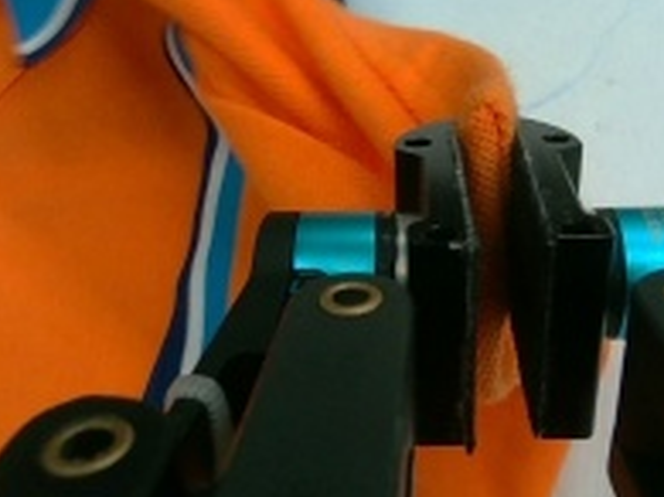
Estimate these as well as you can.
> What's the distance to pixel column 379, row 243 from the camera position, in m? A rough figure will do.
About 0.09 m
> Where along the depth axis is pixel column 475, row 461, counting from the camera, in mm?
About 149 mm
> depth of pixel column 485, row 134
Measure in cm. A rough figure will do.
About 11 cm
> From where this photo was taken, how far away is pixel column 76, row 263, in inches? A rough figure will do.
About 7 in
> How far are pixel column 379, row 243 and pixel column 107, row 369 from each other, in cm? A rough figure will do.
About 10 cm
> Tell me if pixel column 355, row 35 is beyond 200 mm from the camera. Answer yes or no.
No
